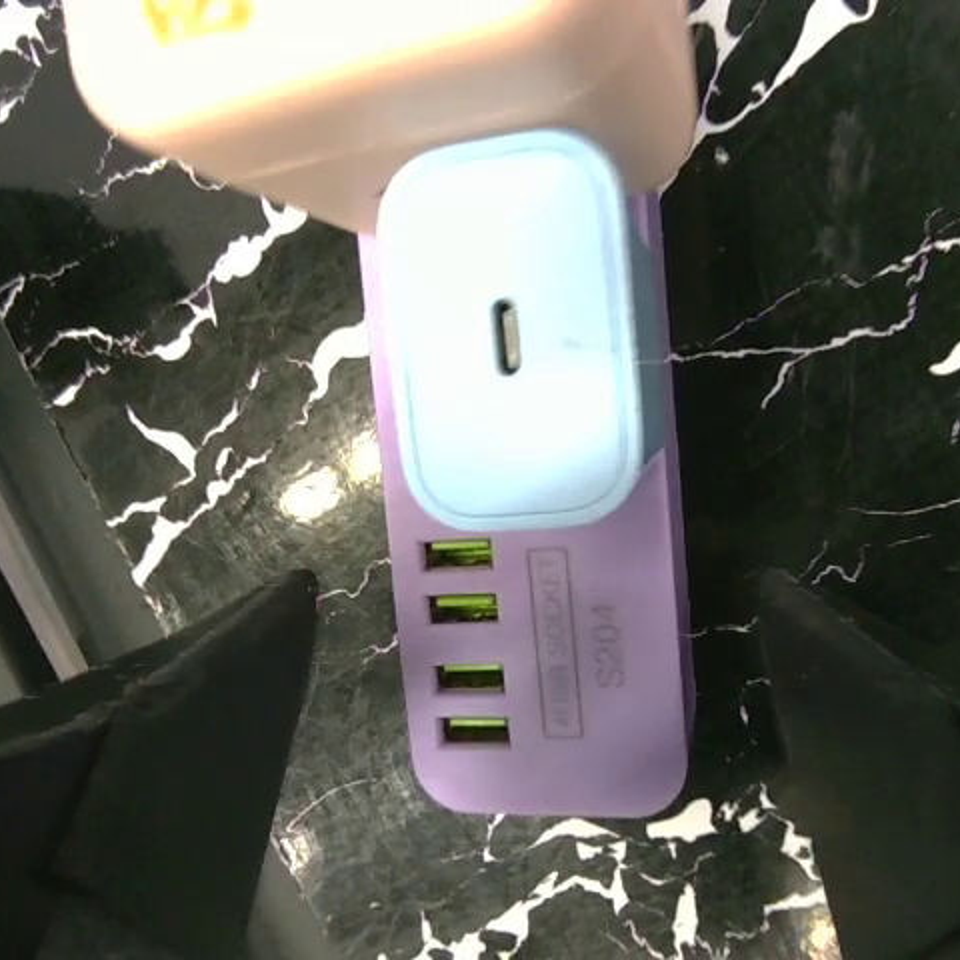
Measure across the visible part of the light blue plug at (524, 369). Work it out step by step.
Physical size ≈ 4.2 cm
Opposite edges: (505, 136), (537, 528)
Apparent size = √((537 − 505)² + (528 − 136)²) = 393 px
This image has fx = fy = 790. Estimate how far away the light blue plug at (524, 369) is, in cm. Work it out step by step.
Depth = focal length × physical size ÷ apparent size = 790 × 4.2 ÷ 393 = 8.4 cm
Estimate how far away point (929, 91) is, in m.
0.146
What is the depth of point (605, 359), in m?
0.082
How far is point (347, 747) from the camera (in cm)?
17.6
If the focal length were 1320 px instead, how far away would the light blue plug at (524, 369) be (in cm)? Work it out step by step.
Depth = focal length × physical size ÷ apparent size = 1320 × 4.2 ÷ 393 = 14.1 cm
